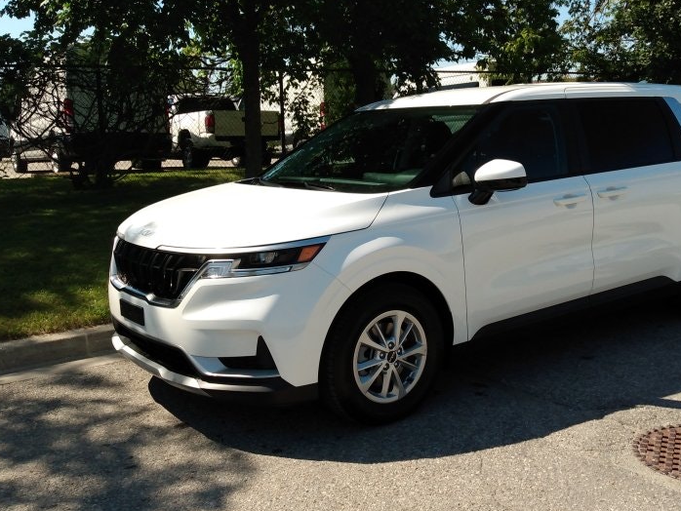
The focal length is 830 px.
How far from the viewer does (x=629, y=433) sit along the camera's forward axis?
4300mm

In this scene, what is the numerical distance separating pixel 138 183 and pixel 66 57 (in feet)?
8.81

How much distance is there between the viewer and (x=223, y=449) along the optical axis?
170 inches

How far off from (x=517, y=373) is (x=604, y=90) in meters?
2.11

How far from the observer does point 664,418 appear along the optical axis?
14.7ft

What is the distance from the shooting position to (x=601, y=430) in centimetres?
436

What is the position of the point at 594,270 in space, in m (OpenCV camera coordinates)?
(1.68, 0.10, 5.38)

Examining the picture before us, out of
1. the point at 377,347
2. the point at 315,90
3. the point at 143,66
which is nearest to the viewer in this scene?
the point at 377,347

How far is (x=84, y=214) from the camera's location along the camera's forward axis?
10.9 metres

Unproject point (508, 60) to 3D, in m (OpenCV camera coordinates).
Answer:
(2.82, -3.26, 13.72)

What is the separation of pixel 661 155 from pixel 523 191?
1.58 meters

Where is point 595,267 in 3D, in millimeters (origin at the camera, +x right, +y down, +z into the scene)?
(1684, 81, 5380)

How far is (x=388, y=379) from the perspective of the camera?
449cm

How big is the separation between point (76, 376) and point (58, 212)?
6.06 m

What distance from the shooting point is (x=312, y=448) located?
4.29m

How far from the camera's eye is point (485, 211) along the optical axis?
4.80 m

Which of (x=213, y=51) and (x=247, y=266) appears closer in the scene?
(x=247, y=266)

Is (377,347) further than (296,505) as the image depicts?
Yes

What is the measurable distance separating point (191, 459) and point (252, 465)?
0.32m

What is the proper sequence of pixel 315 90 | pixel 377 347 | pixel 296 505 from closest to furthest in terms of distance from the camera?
pixel 296 505 → pixel 377 347 → pixel 315 90

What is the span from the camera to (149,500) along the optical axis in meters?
3.79

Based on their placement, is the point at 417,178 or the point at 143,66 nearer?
the point at 417,178

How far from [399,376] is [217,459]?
1.07 meters
